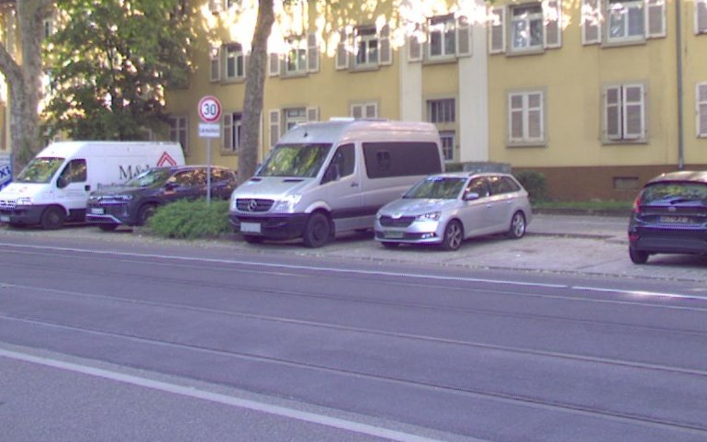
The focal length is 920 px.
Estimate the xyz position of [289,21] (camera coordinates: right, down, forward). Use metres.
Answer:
(-2.56, -7.77, 36.28)

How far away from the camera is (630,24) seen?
1107 inches

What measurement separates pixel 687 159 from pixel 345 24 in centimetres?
1380

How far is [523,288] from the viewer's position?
38.4 feet

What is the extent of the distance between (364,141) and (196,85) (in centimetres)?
2163

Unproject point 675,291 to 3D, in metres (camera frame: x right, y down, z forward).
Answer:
(3.90, 0.83, 11.29)

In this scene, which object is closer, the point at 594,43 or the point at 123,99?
the point at 594,43

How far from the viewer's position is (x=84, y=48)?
36.1m

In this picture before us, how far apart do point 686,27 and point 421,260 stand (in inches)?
578

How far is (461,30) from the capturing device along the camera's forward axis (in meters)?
31.3

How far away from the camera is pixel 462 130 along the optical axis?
31450mm

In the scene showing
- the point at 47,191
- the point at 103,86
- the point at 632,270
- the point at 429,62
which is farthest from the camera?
the point at 103,86

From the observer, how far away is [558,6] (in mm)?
29122

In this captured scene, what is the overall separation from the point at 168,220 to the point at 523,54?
14233 mm

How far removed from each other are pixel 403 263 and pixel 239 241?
4.71m

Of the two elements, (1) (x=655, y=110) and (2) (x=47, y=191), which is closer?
(2) (x=47, y=191)

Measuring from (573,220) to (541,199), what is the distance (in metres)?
3.72

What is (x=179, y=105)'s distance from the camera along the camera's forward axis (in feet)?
133

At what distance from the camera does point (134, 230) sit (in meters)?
22.7

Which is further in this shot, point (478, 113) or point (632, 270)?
point (478, 113)

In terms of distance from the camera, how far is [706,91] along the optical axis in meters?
26.5

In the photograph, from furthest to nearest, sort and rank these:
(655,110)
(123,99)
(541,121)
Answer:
(123,99)
(541,121)
(655,110)

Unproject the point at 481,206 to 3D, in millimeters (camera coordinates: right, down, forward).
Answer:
(2564, -303, 18416)
